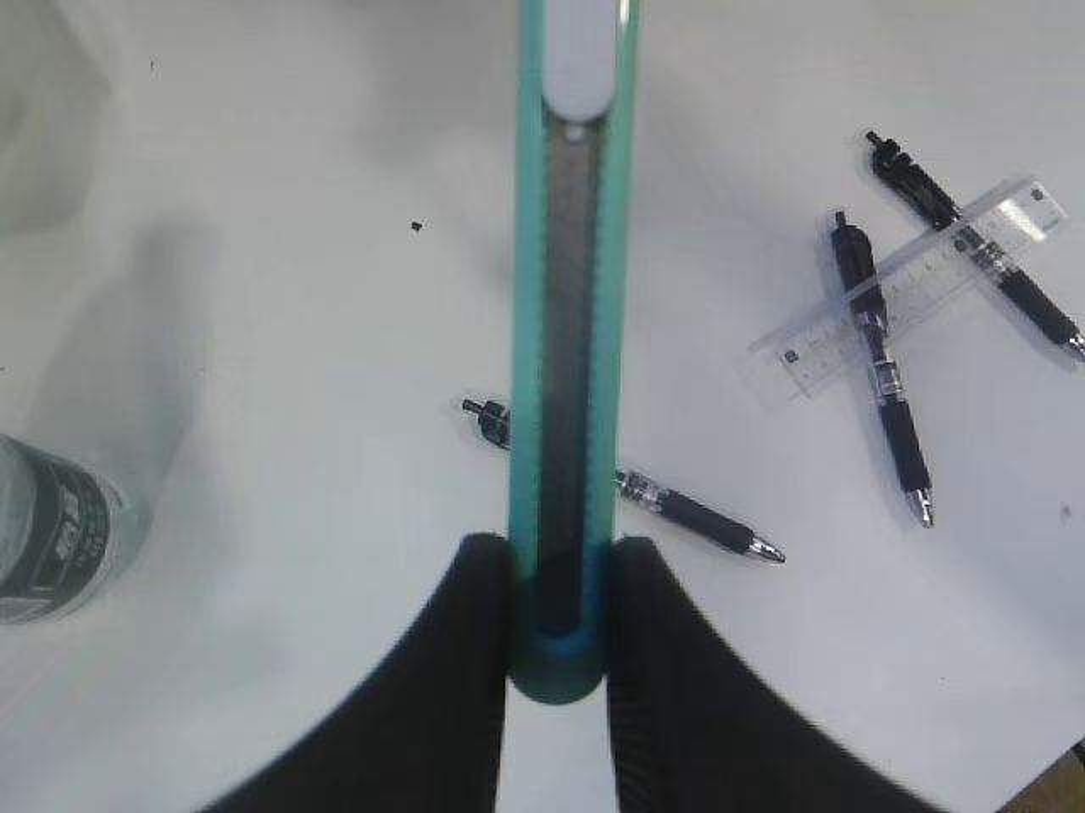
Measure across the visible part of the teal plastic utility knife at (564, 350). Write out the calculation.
True size ≈ 1.4 cm
Edge pixels: (513, 350), (620, 352)
Size in pixels = √((620 − 513)² + (352 − 350)²) = 107 px
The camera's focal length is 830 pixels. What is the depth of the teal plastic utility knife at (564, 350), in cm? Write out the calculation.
Distance from the camera = focal length × true size / size in pixels = 830 × 1.4 / 107 = 10.9 cm
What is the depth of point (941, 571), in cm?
35.0
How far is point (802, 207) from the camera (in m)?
0.392
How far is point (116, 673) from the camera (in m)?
0.317
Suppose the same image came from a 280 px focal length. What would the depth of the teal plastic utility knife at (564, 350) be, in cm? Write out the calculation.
Distance from the camera = focal length × true size / size in pixels = 280 × 1.4 / 107 = 3.7 cm
